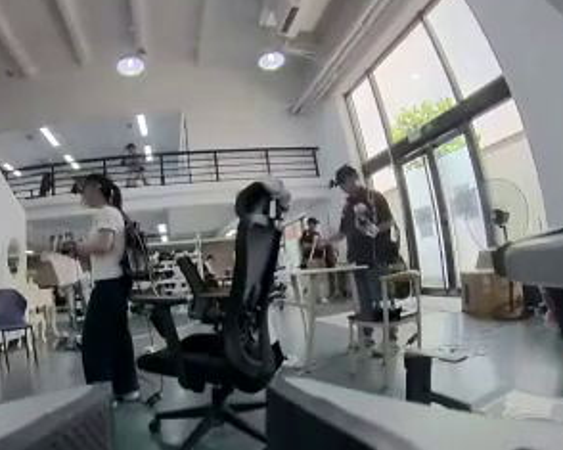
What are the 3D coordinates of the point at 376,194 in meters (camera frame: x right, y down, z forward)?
(0.771, -0.248, 2.420)

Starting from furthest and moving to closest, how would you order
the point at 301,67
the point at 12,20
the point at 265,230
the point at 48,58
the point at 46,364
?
1. the point at 301,67
2. the point at 48,58
3. the point at 12,20
4. the point at 46,364
5. the point at 265,230

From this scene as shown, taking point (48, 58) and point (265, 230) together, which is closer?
point (265, 230)

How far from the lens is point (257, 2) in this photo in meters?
5.03

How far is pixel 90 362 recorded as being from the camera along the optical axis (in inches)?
53.17

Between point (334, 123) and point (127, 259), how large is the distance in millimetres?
6202

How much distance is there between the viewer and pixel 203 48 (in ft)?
19.20

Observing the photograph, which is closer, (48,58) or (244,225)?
(244,225)

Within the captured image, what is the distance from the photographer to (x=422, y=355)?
41.0 cm

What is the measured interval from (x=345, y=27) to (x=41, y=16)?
19.274 ft

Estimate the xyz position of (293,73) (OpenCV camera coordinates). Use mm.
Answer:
(459, -3821, 7134)

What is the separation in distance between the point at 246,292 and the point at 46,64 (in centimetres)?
731.7

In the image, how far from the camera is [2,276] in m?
2.40

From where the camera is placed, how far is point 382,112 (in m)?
5.87

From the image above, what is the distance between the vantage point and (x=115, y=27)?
15.659ft

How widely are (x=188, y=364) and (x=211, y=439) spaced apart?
48.8 centimetres

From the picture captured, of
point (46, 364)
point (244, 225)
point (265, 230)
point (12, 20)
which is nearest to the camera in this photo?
point (244, 225)

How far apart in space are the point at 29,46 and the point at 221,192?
5.35 metres

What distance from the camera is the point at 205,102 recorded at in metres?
6.28

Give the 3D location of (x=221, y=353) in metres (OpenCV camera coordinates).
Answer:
(-0.232, 0.539, 1.123)

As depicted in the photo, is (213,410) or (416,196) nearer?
(213,410)

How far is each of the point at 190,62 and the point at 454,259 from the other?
665.6cm

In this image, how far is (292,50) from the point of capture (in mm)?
5810
